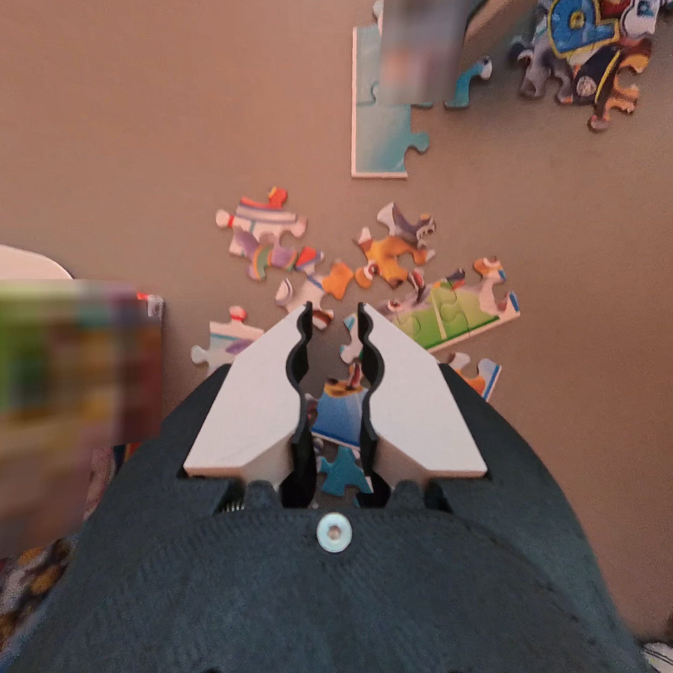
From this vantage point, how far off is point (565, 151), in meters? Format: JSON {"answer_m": 0.162}
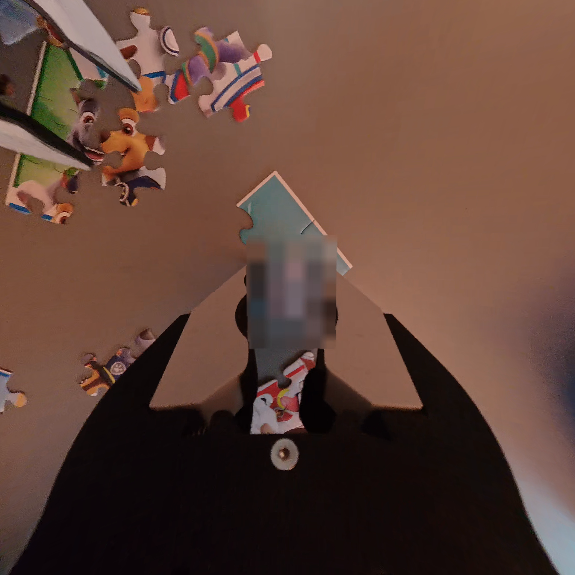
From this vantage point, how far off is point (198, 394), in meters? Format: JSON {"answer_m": 0.064}
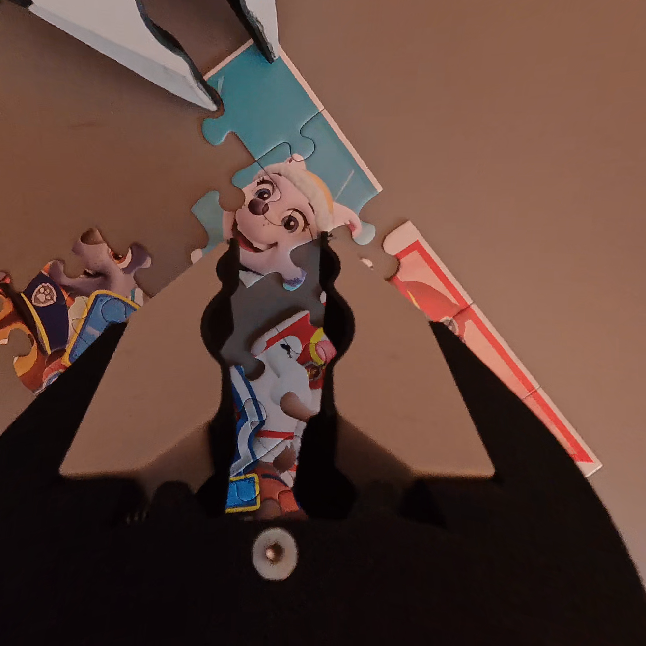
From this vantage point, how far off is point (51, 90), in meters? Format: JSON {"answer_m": 0.140}
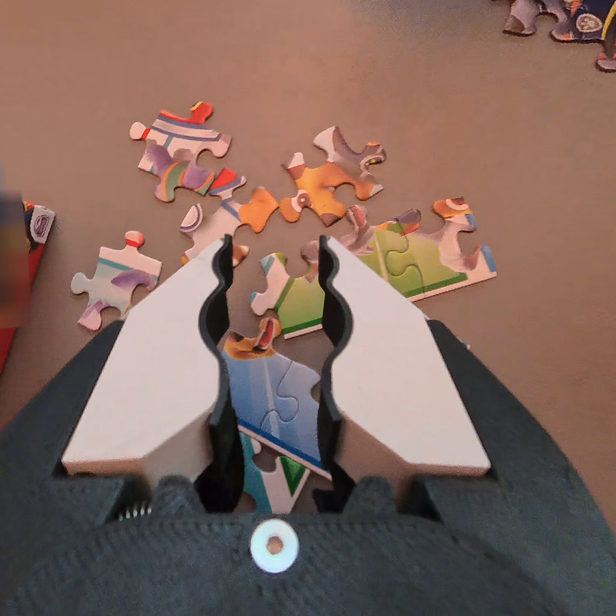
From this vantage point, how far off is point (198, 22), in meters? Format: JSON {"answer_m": 0.182}
